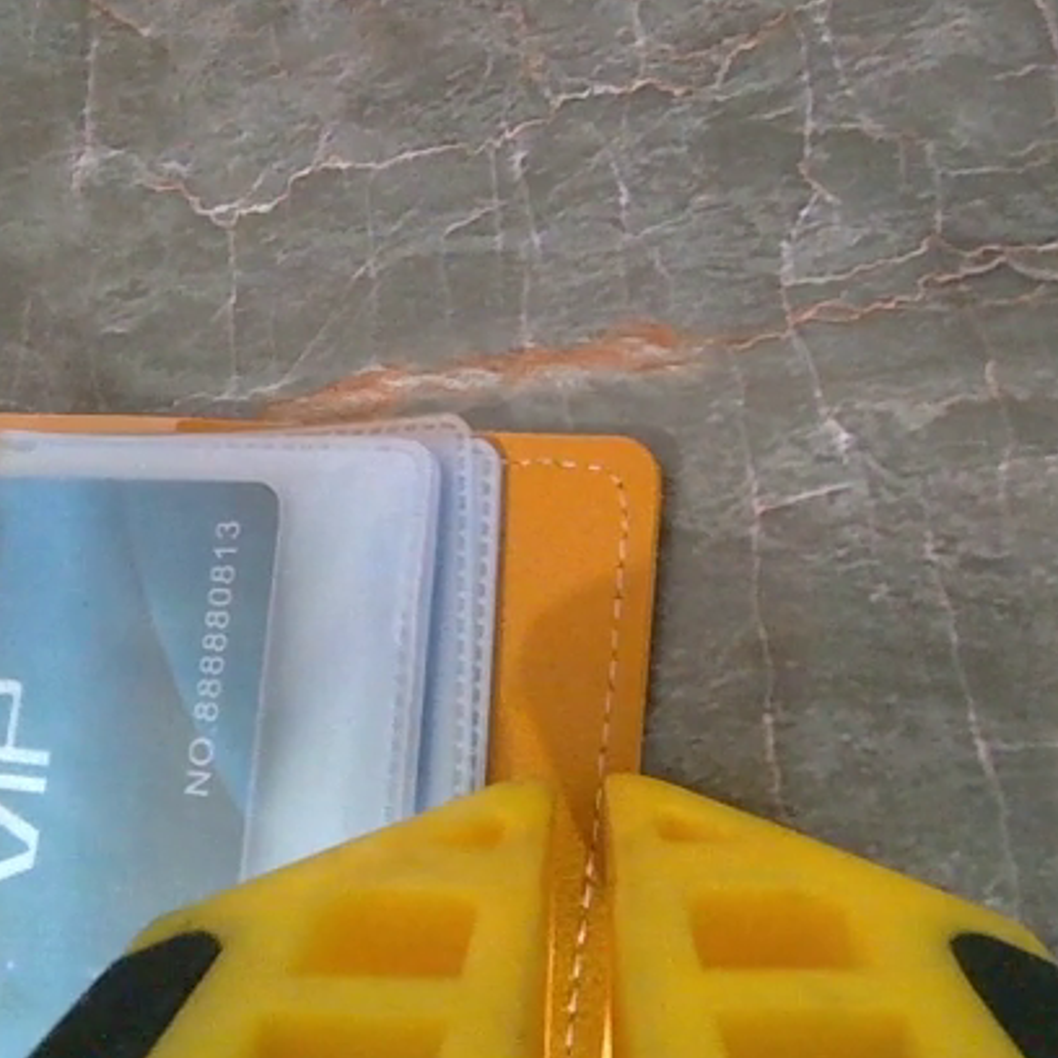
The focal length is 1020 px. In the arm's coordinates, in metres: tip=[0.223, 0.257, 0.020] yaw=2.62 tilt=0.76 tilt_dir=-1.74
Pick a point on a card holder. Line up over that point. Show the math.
Card holder: pixel (574, 519)
Spot straight below the gripper: (604, 818)
Gap right in the image ≈ -0.002 m
Gap up in the image ≈ 0.029 m
Image right, in the arm's axes = (cos(yaw), sin(yaw)) = (cos(2.62), sin(2.62)) = (-0.867, 0.498)
Image up, in the arm's axes = (-sin(yaw), cos(yaw)) = (-0.498, -0.867)
Move = gap right · image right + gap up · image up = -0.002 · (-0.867, 0.498) + 0.029 · (-0.498, -0.867) = (-0.013, -0.026) m
Target = tip + move = (0.223, 0.257) + (-0.013, -0.026) = (0.210, 0.231) m
Length of the move = √((-0.013)² + (-0.026)²) = 0.029 m
Lined up to begin with (within 0.02 m)? 0.029 ≥ 0.02, so no
